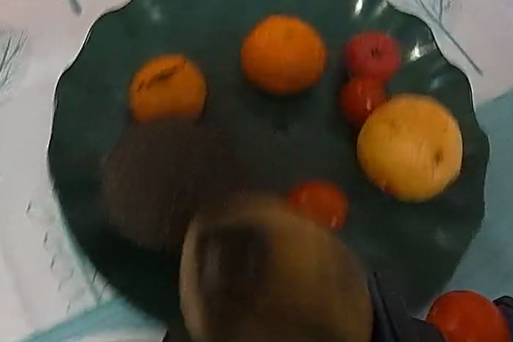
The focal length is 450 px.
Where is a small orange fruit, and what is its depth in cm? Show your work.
Position in the image: (285, 55)
Endpoints: (255, 85), (313, 27)
Apparent size = √((313 − 255)² + (85 − 27)²) = 82 px
True size ≈ 4.5 cm
Distance = focal length × true size / apparent size = 450 × 4.5 / 82 = 24.7 cm
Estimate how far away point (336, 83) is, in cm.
26.7
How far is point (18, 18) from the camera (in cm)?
25.7
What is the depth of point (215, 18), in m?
0.266
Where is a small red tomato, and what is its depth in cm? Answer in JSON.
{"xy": [473, 323], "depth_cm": 14.5}
